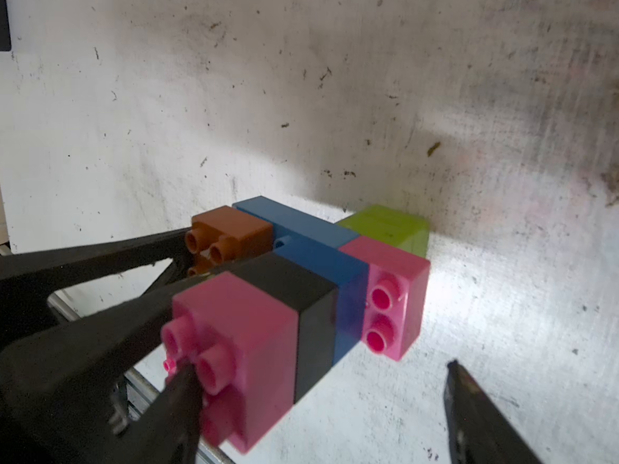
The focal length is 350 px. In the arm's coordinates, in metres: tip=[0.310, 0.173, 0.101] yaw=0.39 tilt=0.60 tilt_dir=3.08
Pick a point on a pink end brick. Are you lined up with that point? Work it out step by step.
Pink end brick: at (399, 271)
Going straight down, the gripper lands at: (390, 309)
Error right in the picture ≈ 0.001 m
Error up in the picture ≈ 0.013 m
Picture right, in the arm's axes = (cos(yaw), sin(yaw)) = (cos(0.39), sin(0.39)) = (0.925, 0.380)
Picture up, in the arm's axes = (-sin(yaw), cos(yaw)) = (-0.380, 0.925)
Move = error right · picture right + error up · picture up = 0.001 · (0.925, 0.380) + 0.013 · (-0.380, 0.925) = (-0.004, 0.012) m
Goal = tip + move = (0.310, 0.173) + (-0.004, 0.012) = (0.306, 0.185) m
Distance to move = √((-0.004)² + 0.012²) = 0.013 m
Lined up (within 0.02 m)? 0.013 < 0.02, so yes
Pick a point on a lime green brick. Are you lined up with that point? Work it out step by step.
Lime green brick: at (399, 229)
Going straight down, the gripper lands at: (390, 309)
Error right in the picture ≈ -0.011 m (measured parallel to the ground, though from here the point appears right of the landing spot)
Error up in the picture ≈ 0.015 m
Picture right, in the arm's axes = (cos(yaw), sin(yaw)) = (cos(0.39), sin(0.39)) = (0.925, 0.380)
Picture up, in the arm's axes = (-sin(yaw), cos(yaw)) = (-0.380, 0.925)
Move = error right · picture right + error up · picture up = -0.011 · (0.925, 0.380) + 0.015 · (-0.380, 0.925) = (-0.016, 0.010) m
Goal = tip + move = (0.310, 0.173) + (-0.016, 0.010) = (0.294, 0.183) m
Distance to move = √((-0.016)² + 0.010²) = 0.019 m
Lined up (within 0.02 m)? 0.019 < 0.02, so yes
